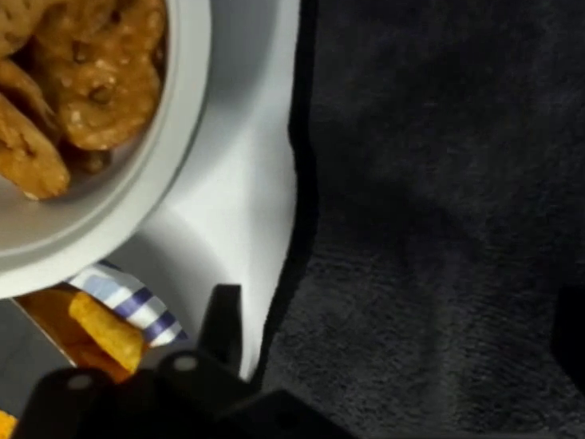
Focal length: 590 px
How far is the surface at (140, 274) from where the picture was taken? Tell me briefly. 8.8 inches or so.
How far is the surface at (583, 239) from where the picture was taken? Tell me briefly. 6.8 inches or so.
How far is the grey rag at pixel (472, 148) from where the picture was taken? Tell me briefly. 7.5 inches or so.
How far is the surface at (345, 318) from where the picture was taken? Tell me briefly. 7.4 inches or so.
